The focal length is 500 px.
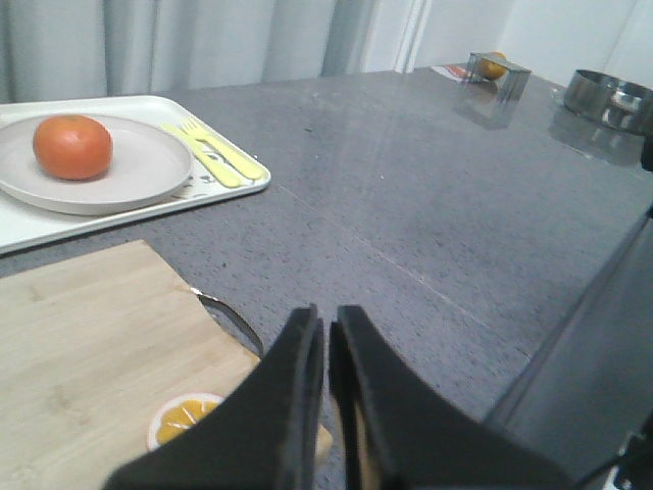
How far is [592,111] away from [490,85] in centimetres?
25.5

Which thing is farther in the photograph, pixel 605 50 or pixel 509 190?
pixel 605 50

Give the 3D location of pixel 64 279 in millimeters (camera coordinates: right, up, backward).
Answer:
(-198, -43, -381)

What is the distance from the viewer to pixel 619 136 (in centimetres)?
118.1

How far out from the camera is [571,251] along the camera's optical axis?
639mm

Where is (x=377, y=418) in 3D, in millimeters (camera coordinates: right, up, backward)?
(7, -28, -72)

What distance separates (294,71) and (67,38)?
0.45 meters

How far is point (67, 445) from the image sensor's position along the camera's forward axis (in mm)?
277

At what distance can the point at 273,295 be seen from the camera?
44.2 centimetres

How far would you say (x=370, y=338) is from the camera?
0.336ft

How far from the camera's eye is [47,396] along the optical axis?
0.978 ft

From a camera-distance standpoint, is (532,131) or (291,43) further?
(532,131)

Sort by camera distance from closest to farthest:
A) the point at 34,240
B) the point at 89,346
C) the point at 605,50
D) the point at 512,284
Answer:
1. the point at 89,346
2. the point at 34,240
3. the point at 512,284
4. the point at 605,50

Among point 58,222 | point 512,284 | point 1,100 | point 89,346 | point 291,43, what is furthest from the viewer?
point 291,43

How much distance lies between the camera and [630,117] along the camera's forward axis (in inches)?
47.63

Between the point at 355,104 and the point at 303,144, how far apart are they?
251 millimetres

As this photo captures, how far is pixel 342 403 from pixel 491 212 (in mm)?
622

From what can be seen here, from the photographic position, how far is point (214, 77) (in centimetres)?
87.7

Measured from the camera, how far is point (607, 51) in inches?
55.77

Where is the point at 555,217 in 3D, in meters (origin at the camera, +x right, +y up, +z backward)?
(0.323, 0.006, -0.713)

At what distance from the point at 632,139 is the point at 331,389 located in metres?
1.31

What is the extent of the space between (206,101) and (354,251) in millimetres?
404

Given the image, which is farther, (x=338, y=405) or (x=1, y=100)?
(x=1, y=100)
